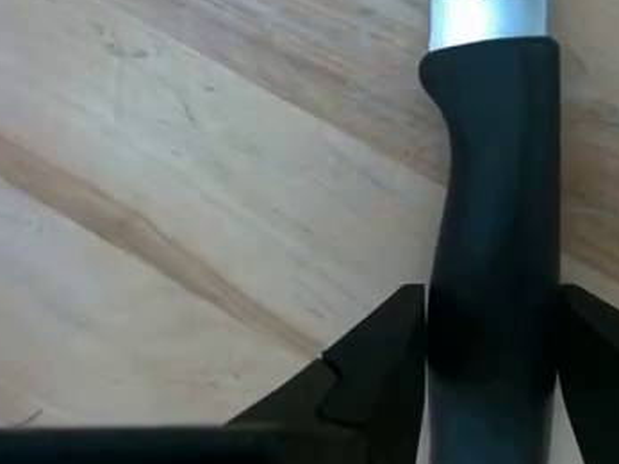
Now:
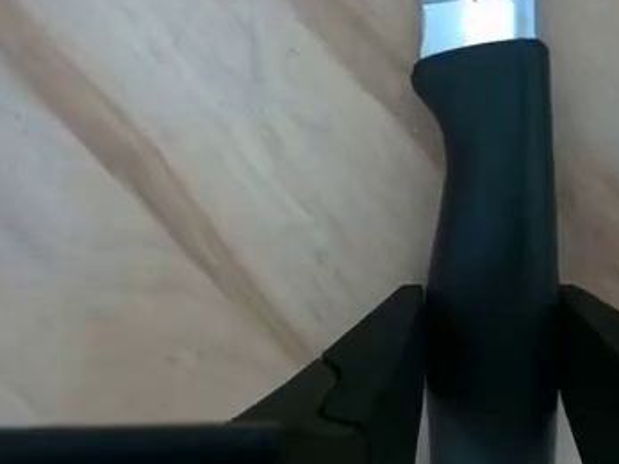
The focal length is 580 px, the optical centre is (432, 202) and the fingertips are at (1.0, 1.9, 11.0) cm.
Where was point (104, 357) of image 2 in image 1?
[163, 398]
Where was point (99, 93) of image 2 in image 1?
[75, 178]
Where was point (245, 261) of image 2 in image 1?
[247, 289]
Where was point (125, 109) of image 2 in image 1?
[101, 187]
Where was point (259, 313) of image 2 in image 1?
[275, 330]
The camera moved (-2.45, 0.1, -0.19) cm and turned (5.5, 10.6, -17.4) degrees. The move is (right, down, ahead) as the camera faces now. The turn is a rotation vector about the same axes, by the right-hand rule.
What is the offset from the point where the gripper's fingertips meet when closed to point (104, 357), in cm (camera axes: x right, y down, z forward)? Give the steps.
Match in image 1: (163, 398)
Lens distortion: small
Corrected for the turn = (163, 398) rotated by (-5.5, -10.6, 17.4) degrees = (-58, 367)
Shift in x = -58 - 104 = -162 px
Pixels from centre = -58 - 432 = -490 px
Depth = (focal length * move right - pixels from centre * move ahead) / shift = (580 * (-2.45) - (-490) * (-0.19)) / (-162) = (-1421 - 93.1) / (-162) = -1514.1 / (-162) = 9.3 cm
Right of the camera = (x - centre x) * depth / focal length = (104 - 432) * 9.3 / 580 = -5.3 cm
Down from the camera = (y - centre y) * depth / focal length = (357 - 202) * 9.3 / 580 = 2.5 cm
Offset = (right, down, depth) - fingertips = (-5.3, 2.5, 9.3) - (1.0, 1.9, 11.0) = (-6.3, 0.6, -1.7) cm
Between the fingers? no
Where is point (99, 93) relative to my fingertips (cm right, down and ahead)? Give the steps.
Match in image 1: (75, 178)
Lens distortion: small
Corrected for the turn = (75, 178) rotated by (-5.5, -10.6, 17.4) degrees = (-69, 96)
Shift in x = -69 - 99 = -168 px
Pixels from centre = -69 - 432 = -501 px
Depth = (focal length * move right - pixels from centre * move ahead) / shift = (580 * (-2.45) - (-501) * (-0.19)) / (-168) = (-1421 - 95.19) / (-168) = -1516.19 / (-168) = 9.0 cm
Right of the camera = (x - centre x) * depth / focal length = (99 - 432) * 9.0 / 580 = -5.2 cm
Down from the camera = (y - centre y) * depth / focal length = (93 - 202) * 9.0 / 580 = -1.7 cm
Offset = (right, down, depth) - fingertips = (-5.2, -1.7, 9.0) - (1.0, 1.9, 11.0) = (-6.2, -3.6, -2.0) cm
Between the fingers? no
